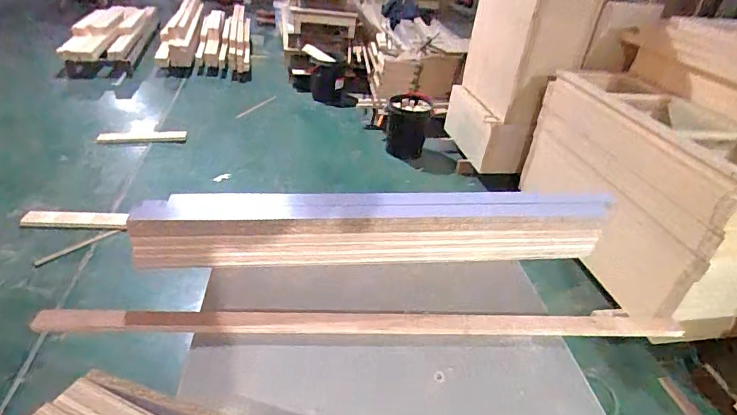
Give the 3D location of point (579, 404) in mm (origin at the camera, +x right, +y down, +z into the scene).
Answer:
(303, 282, 632)

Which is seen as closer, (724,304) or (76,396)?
(76,396)

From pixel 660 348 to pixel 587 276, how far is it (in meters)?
0.405

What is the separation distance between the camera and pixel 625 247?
1.933 m

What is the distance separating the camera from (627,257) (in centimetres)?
193.5

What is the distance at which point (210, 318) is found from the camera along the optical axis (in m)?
0.697

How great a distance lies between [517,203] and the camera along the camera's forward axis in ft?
2.839

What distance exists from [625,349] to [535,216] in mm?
1441

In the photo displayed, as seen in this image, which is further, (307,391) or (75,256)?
(75,256)

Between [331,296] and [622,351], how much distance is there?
1625 millimetres

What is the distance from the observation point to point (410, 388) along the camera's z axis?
644 millimetres

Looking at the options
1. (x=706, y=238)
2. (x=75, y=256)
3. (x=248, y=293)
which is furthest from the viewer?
(x=75, y=256)

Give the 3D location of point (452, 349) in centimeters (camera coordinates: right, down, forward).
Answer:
(13.5, 22.7, 70.5)

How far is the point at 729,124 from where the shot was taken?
5.915 ft

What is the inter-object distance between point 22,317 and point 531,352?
7.000ft

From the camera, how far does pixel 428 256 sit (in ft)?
2.839

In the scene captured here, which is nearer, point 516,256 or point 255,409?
point 255,409

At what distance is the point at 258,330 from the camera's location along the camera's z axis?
69.8cm

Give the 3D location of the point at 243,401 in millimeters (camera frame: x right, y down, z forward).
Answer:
(-170, 263, 598)

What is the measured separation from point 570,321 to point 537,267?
1.479 m

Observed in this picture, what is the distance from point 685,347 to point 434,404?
5.558 ft

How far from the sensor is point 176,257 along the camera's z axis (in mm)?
806

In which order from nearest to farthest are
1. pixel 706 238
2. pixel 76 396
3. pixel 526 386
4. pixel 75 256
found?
pixel 76 396
pixel 526 386
pixel 706 238
pixel 75 256
